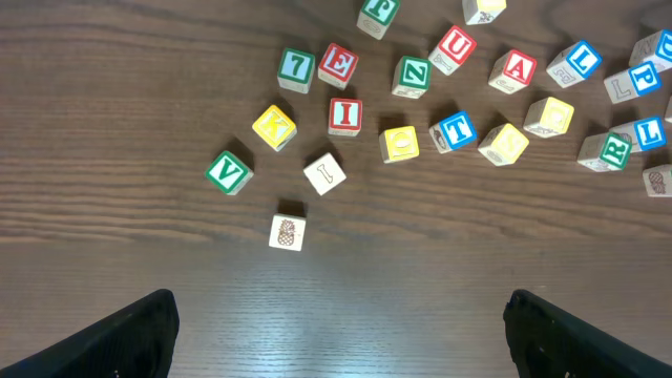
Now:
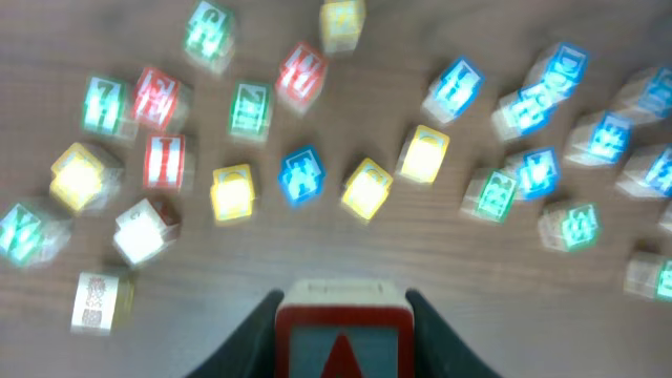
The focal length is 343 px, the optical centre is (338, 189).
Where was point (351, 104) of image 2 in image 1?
[484, 73]
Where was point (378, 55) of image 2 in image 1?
[506, 32]
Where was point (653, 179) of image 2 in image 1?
out of view
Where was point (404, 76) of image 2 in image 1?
[527, 50]
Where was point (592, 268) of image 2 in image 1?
out of view
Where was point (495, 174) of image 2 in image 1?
[612, 132]
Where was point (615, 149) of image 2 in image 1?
out of view
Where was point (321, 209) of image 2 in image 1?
[460, 161]
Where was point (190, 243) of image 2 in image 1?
[350, 188]
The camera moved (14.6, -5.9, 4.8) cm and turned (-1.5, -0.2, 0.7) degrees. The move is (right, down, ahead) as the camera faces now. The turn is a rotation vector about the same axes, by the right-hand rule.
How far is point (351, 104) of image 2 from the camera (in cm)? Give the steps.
Same point in image 1: (484, 73)
Lens distortion: small
Without the rotation = (484, 73) rotated by (1.5, 0.2, -0.7) degrees = (485, 61)
Disparity in x = 485 - 351 = 134 px
Pixels from centre = 485 - 338 = 147 px
Depth = (focal length · move right - pixels from centre · move ahead) / disparity = (343 · 14.6 - 147 · 4.8) / 134 = (5007.8 - 705.6) / 134 = 4302.2 / 134 = 32.1 cm
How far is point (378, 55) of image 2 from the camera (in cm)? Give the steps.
Same point in image 1: (506, 32)
Lens distortion: small
Without the rotation = (506, 32) rotated by (1.5, 0.2, -0.7) degrees = (508, 19)
Disparity in x = 508 - 378 = 130 px
Pixels from centre = 508 - 338 = 170 px
Depth = (focal length · move right - pixels from centre · move ahead) / disparity = (343 · 14.6 - 170 · 4.8) / 130 = (5007.8 - 816) / 130 = 4191.8 / 130 = 32.2 cm
